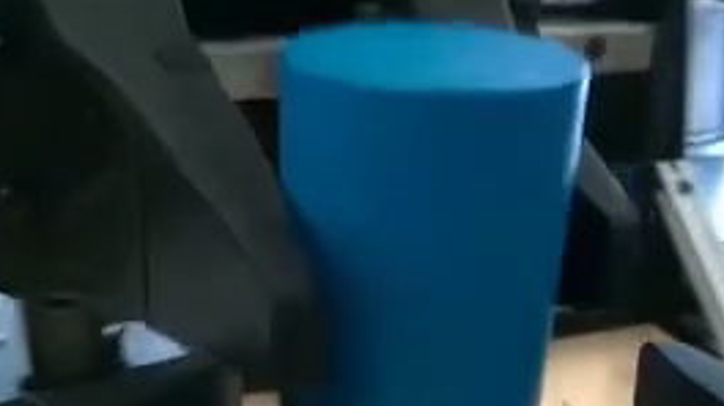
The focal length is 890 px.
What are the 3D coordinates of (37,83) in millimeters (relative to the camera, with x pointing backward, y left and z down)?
(-120, 44, -16)

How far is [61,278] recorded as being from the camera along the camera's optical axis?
129mm

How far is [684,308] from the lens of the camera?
0.564 m

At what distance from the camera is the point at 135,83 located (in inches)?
4.13

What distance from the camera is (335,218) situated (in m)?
0.084

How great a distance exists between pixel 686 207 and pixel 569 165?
1.595 ft

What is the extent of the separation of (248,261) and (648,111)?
0.418ft

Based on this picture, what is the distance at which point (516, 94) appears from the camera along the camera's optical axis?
0.078 meters

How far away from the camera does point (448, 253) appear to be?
8.2cm

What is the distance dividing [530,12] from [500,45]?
58mm

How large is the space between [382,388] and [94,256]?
0.053 m

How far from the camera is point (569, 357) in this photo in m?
0.537

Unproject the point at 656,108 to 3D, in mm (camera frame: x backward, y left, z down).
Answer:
(-190, -63, -20)

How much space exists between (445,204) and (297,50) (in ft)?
0.075

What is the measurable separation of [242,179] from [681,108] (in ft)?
0.423

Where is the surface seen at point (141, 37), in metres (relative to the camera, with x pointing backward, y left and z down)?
(-0.111, 0.028, -0.021)

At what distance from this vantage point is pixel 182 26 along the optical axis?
0.114 m

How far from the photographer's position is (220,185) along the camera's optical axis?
0.309 feet
